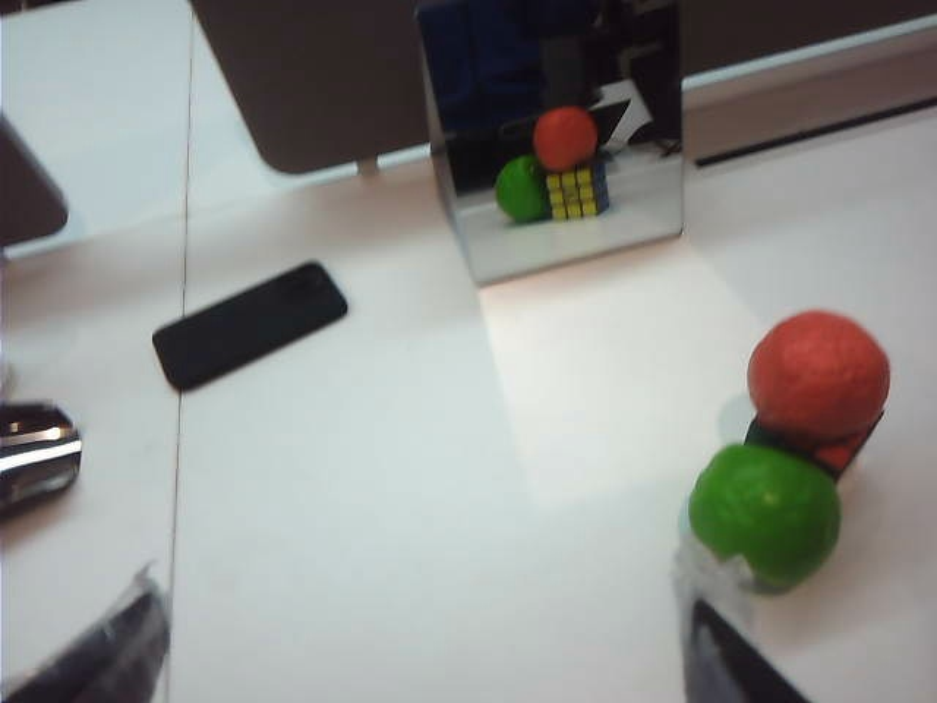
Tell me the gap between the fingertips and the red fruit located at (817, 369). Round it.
The red fruit located at (817, 369) is 0.32 m away.
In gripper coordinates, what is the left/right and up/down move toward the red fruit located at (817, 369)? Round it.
The alignment correction needed for the red fruit located at (817, 369) in the tool frame is 0.18 m right and 0.10 m down.
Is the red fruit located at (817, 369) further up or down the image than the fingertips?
In the image, the red fruit located at (817, 369) appears further up.
